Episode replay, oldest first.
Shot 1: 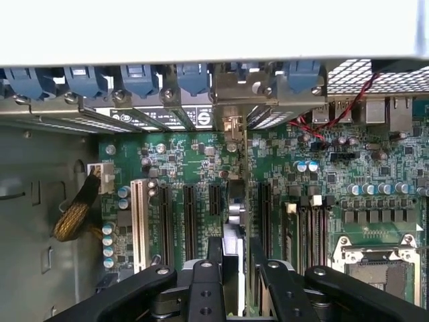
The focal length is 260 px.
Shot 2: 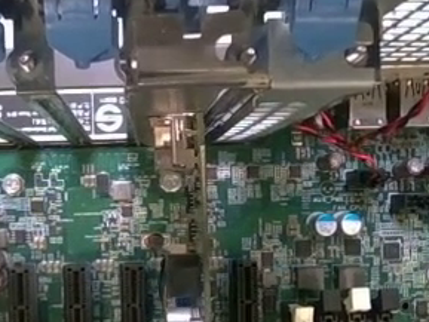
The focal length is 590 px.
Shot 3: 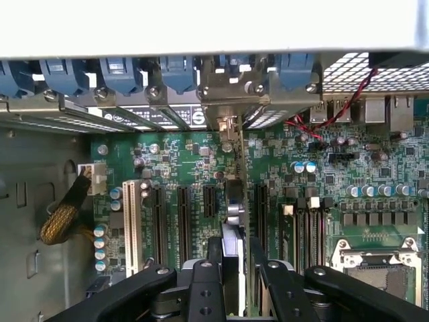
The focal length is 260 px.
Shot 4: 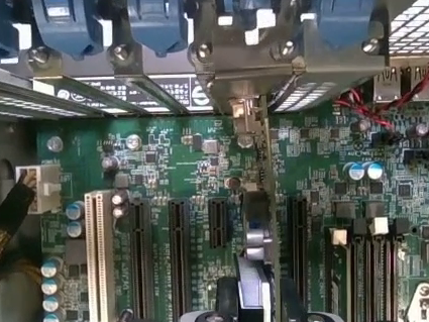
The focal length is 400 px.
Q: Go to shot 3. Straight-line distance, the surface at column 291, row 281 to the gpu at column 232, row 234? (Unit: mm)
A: 54 mm
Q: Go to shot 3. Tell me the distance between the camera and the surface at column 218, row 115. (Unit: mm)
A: 136 mm
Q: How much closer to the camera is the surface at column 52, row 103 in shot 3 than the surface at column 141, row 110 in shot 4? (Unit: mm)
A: 87 mm
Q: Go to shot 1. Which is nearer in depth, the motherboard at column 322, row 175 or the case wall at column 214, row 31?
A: The case wall
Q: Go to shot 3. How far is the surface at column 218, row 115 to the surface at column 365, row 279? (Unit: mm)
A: 188 mm
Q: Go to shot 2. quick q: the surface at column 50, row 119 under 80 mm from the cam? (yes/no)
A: No
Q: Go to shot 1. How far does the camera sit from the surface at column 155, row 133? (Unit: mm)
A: 218 mm
